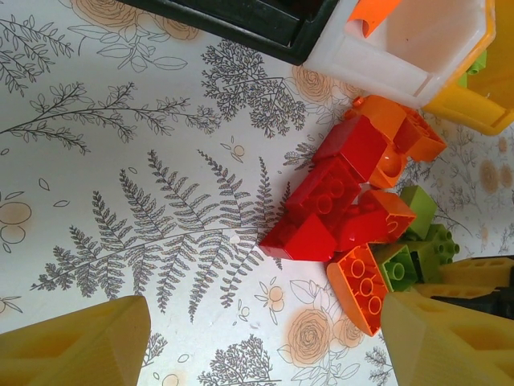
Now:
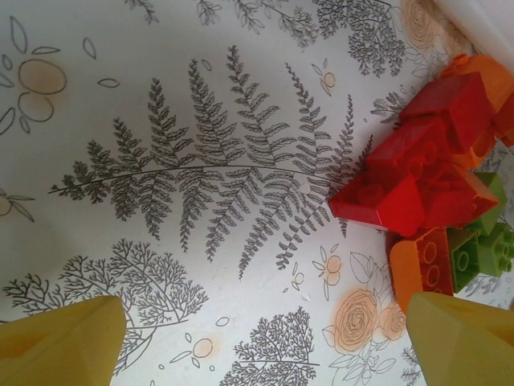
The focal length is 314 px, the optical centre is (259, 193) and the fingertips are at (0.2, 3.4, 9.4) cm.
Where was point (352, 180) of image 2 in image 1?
[277, 222]
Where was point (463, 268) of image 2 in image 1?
[400, 277]
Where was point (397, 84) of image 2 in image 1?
[303, 135]
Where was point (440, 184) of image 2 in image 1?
[351, 211]
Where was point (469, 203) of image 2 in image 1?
[382, 223]
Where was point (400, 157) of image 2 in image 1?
[305, 200]
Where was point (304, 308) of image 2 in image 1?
[256, 335]
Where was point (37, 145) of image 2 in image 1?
[17, 259]
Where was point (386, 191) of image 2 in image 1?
[296, 231]
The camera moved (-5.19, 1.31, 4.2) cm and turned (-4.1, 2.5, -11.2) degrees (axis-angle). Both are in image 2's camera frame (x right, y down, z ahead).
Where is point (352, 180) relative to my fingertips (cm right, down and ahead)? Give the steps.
Same point in image 1: (277, 222)
Lens distortion: small
Without the rotation = (277, 222) rotated by (4.1, -2.5, 11.2) degrees = (260, 201)
Disparity in x = 260 − 352 = -92 px
Pixels from centre = 260 − 259 = 1 px
Depth = (focal length × move right − pixels from centre × move ahead) / disparity = (314 × (-5.19) − 1 × 4.2) / (-92) = (-1629.66 − 4.2) / (-92) = -1633.86 / (-92) = 17.8 cm
Right of the camera = (x − centre x) × depth / focal length = (352 − 259) × 17.8 / 314 = 5.3 cm
Down from the camera = (y − centre y) × depth / focal length = (180 − 193) × 17.8 / 314 = -0.7 cm
From the fingertips = (right, down, depth) − fingertips = (5.3, -0.7, 17.8) − (0.2, 3.4, 9.4) = (5.1, -4.1, 8.4) cm
Between the fingers? no
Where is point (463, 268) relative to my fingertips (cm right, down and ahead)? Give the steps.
Same point in image 1: (400, 277)
Lens distortion: small
Without the rotation = (400, 277) rotated by (4.1, -2.5, 11.2) degrees = (365, 276)
Disparity in x = 365 − 463 = -98 px
Pixels from centre = 365 − 259 = 106 px
Depth = (focal length × move right − pixels from centre × move ahead) / disparity = (314 × (-5.19) − 106 × 4.2) / (-98) = (-1629.66 − 445.2) / (-98) = -2074.86 / (-98) = 21.2 cm
Right of the camera ≈ 14.0 cm
Down from the camera ≈ 5.1 cm
From the fingertips = (right, down, depth) − fingertips = (14.0, 5.1, 21.2) − (0.2, 3.4, 9.4) = (13.8, 1.7, 11.8) cm
Between the fingers? no
